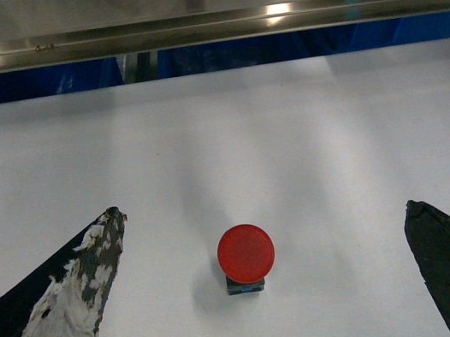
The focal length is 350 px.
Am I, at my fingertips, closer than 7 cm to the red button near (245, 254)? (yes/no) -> No.
